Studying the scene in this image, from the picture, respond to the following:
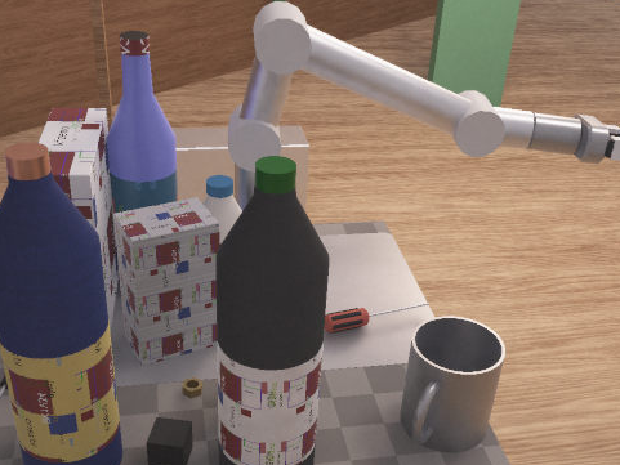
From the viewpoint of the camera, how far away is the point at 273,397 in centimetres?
64.0

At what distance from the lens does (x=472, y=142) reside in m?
1.008

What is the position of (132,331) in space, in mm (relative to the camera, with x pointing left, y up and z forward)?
(191, -107, 862)

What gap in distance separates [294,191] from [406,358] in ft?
1.199

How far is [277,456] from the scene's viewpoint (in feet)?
2.215

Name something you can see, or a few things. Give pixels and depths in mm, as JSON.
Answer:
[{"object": "box", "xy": [168, 278], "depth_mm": 817}, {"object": "mug", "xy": [450, 389], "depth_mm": 729}, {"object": "bottle", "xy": [53, 329], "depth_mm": 611}, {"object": "block", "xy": [169, 445], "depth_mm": 714}]

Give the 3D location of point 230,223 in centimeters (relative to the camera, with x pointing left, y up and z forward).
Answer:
(8.9, 1.0, 89.7)

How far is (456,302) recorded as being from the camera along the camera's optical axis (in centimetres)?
242.1

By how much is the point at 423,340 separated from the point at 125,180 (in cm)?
37.2

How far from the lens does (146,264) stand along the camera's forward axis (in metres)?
0.796

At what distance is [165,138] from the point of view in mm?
893

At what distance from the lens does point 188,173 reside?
2.586 metres

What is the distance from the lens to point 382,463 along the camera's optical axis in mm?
753
